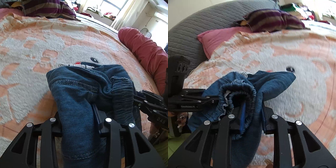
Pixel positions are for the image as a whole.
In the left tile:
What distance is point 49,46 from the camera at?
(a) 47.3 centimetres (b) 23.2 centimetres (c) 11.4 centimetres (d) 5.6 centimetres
b
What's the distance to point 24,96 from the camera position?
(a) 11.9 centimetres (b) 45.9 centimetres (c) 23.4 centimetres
a
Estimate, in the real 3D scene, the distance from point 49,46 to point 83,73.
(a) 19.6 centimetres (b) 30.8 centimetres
a
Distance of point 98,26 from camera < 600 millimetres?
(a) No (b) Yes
a
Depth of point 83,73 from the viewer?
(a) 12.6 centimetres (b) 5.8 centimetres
a
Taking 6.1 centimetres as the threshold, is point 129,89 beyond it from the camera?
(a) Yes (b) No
a
